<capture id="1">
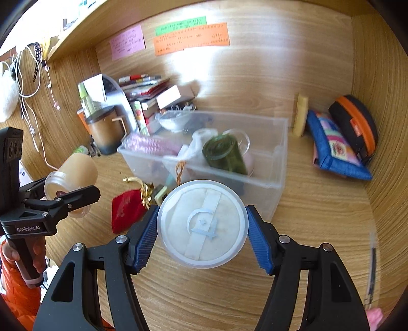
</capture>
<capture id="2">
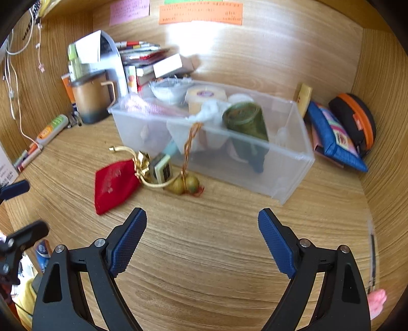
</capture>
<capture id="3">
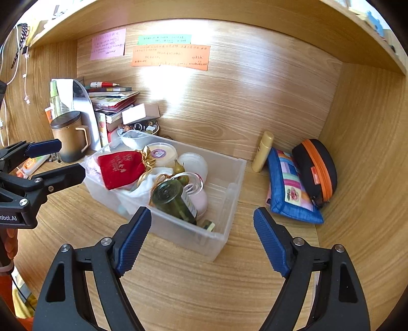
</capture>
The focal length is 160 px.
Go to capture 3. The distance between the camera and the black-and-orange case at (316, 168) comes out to 23.4cm.
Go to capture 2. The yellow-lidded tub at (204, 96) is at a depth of 23.2cm.
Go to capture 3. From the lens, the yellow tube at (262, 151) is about 34.5cm away.
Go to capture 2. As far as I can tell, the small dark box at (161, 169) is 17.3cm from the camera.
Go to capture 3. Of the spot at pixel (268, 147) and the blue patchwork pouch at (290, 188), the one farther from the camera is the spot at pixel (268, 147).
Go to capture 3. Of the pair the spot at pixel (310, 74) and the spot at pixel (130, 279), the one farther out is the spot at pixel (310, 74).
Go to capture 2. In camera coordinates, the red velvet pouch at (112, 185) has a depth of 16.4cm.
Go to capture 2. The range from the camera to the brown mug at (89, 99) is 25.6cm.
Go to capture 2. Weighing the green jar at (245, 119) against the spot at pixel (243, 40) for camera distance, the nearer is the green jar at (245, 119).
